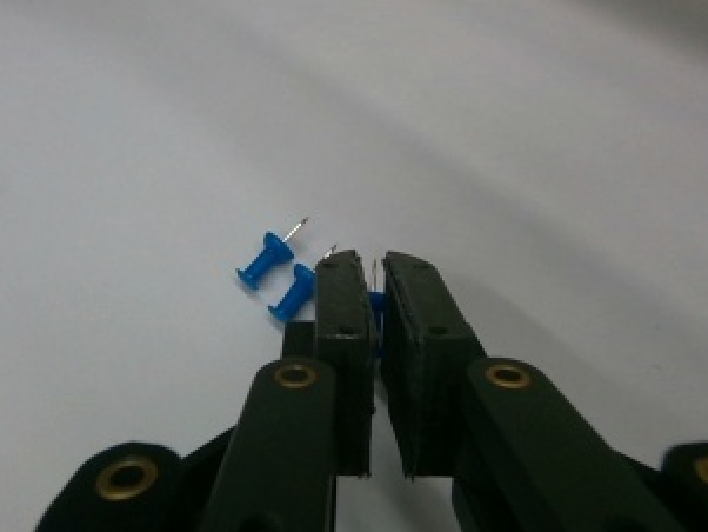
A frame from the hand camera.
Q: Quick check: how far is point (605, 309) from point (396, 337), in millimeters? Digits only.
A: 57
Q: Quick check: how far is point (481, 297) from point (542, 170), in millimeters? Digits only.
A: 42
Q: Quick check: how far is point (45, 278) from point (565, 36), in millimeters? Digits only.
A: 165
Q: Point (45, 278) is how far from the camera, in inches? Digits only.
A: 4.9
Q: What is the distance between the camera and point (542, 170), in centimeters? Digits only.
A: 13.6
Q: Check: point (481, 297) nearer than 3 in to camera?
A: no
